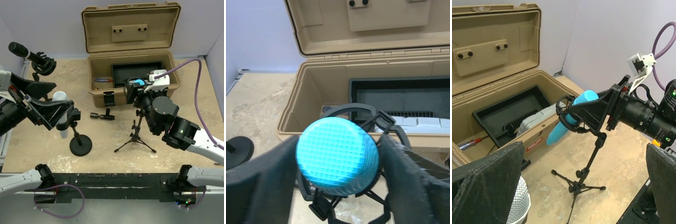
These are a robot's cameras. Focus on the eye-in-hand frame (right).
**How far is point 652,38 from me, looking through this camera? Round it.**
Its depth is about 78 centimeters.

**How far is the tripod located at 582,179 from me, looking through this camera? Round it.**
Its depth is about 57 centimeters.

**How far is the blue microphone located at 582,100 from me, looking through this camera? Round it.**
Its depth is about 41 centimeters.

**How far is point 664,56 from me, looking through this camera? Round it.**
Its depth is about 77 centimeters.

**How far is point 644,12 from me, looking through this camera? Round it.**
Its depth is about 76 centimeters.

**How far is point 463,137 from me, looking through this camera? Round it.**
Its depth is about 73 centimeters.

